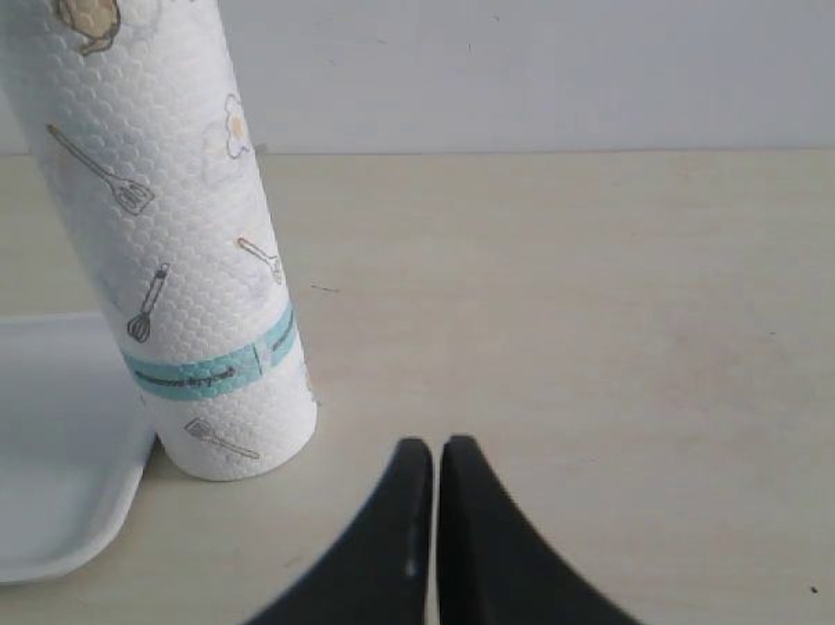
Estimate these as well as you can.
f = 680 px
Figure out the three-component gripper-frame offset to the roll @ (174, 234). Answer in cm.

10.0 left; 0.5 up; 15.6 forward

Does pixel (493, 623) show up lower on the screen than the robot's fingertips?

yes

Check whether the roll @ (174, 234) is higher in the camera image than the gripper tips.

yes

